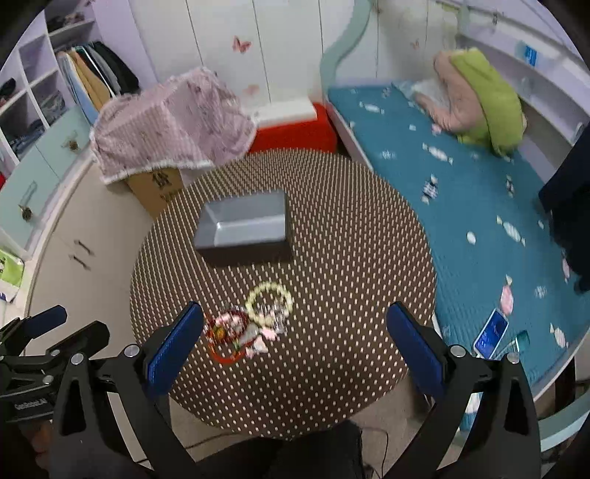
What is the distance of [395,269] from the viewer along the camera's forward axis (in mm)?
328

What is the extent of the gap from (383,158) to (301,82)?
0.927m

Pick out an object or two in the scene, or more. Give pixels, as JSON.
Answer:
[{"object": "phone", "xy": [490, 334]}]

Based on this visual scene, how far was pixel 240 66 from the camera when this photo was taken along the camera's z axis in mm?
1145

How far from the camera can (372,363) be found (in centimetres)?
25.9

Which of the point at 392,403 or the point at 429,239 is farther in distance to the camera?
the point at 392,403

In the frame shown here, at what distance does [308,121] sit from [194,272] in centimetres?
122.2

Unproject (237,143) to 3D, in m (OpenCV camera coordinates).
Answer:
(-0.351, -0.589, 1.277)

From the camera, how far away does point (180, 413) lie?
2.521ft

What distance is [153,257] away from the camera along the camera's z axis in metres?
0.402

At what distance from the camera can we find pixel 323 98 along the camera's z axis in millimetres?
1423

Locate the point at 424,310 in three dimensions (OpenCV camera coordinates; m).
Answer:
(0.190, 0.103, 0.284)

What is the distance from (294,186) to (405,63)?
63.73 inches

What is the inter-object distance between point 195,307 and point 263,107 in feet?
5.280

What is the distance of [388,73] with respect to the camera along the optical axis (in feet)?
4.082

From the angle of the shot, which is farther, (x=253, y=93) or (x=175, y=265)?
(x=253, y=93)

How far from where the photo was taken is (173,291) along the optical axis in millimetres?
355

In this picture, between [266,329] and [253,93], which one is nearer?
[266,329]
